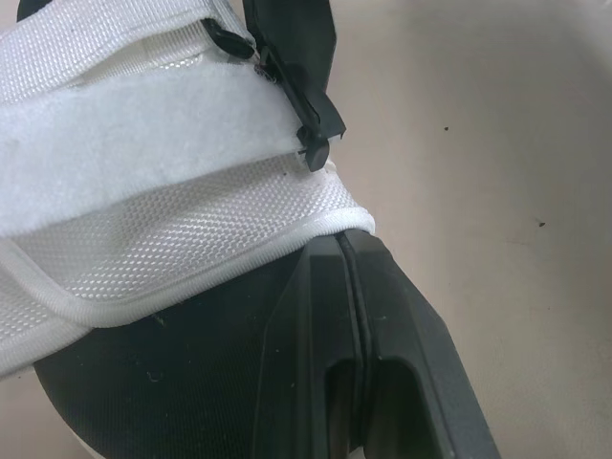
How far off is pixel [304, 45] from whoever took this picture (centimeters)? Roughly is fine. 8 centimeters
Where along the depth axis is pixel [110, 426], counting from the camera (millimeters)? 84 millimeters
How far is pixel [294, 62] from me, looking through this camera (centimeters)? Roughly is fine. 8 centimeters
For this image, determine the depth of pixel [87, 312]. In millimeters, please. 87 millimeters
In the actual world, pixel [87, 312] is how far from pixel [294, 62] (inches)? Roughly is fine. 3 inches
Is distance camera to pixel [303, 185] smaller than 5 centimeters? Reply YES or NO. NO
